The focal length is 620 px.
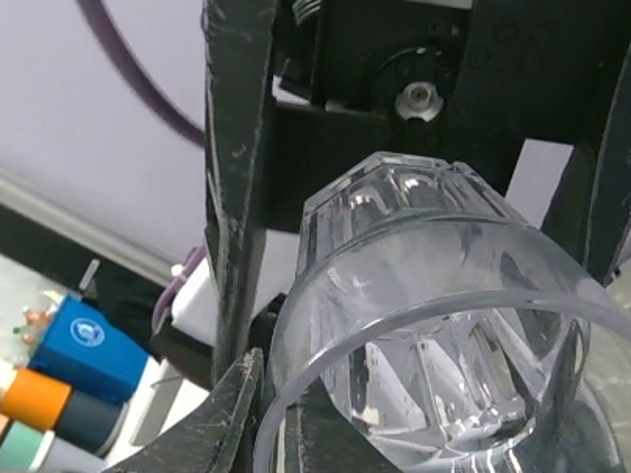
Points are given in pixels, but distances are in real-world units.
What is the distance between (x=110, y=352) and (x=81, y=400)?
0.242 meters

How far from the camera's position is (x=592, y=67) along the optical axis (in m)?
0.183

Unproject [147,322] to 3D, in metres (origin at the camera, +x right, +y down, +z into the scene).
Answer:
(-0.455, 0.233, 1.638)

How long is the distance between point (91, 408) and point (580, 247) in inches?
107.09

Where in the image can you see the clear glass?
[474,320]

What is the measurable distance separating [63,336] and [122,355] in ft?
0.883

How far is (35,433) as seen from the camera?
2350 millimetres

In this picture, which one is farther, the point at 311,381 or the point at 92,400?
the point at 92,400

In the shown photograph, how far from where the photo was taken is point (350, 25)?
0.194m

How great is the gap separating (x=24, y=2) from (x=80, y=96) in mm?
105

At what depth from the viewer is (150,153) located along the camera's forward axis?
2.360 feet

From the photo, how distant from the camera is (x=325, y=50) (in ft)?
0.647

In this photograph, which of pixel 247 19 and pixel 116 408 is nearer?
pixel 247 19

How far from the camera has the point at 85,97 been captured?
0.688 meters

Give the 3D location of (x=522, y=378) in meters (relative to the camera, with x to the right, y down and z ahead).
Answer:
(0.047, 0.032, 0.138)

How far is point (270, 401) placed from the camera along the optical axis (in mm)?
110

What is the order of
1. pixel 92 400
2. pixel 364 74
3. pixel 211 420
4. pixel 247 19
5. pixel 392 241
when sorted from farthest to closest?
pixel 92 400 → pixel 364 74 → pixel 247 19 → pixel 392 241 → pixel 211 420

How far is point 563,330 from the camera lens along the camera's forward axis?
5.46 inches
